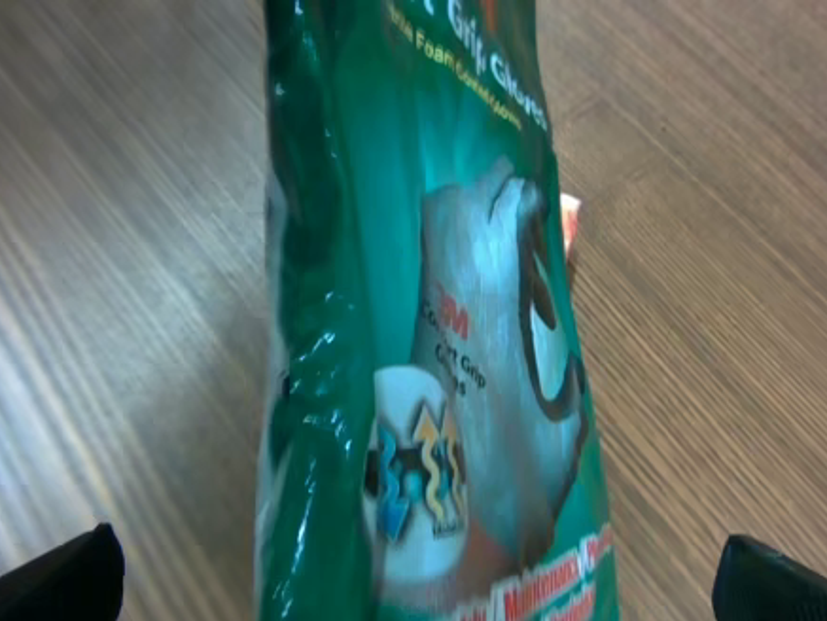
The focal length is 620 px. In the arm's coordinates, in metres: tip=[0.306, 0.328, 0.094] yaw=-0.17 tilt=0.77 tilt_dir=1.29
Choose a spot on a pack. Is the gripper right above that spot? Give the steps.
Pack: pixel (436, 574)
Spot straight below the gripper: (418, 564)
Error right in the image ~ 0.002 m
Error up in the image ~ -0.001 m
Image right, in the arm's axes = (cos(yaw), sin(yaw)) = (cos(-0.17), sin(-0.17)) = (0.986, -0.169)
Image up, in the arm's axes = (-sin(yaw), cos(yaw)) = (0.169, 0.986)
Move = error right * image right + error up * image up = 0.002 * (0.986, -0.169) + (-0.001) * (0.169, 0.986) = (0.002, -0.001) m
New position = tip + move = (0.306, 0.328) + (0.002, -0.001) = (0.308, 0.327) m
Distance to move = sqrt(0.002**2 + (-0.001)**2) = 0.002 m
Lined up (within 0.02 m)? 0.002 < 0.02, so yes
